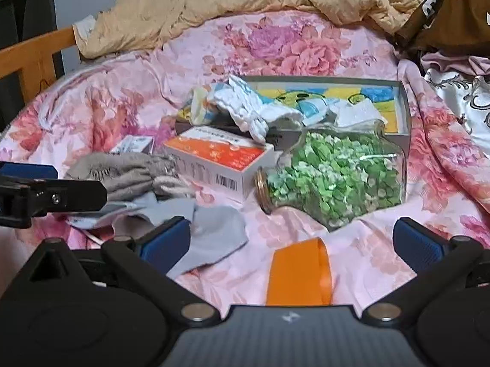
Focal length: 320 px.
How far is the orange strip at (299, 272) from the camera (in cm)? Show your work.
True size ≈ 4.5 cm
Edges: (269, 272), (332, 272)
Size in the image = 332 − 269 = 63 px
Distance = focal length × true size ÷ size in the image = 320 × 4.5 ÷ 63 = 22.9 cm
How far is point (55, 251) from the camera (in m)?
0.067
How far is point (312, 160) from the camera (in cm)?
34.9
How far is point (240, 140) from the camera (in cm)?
40.2
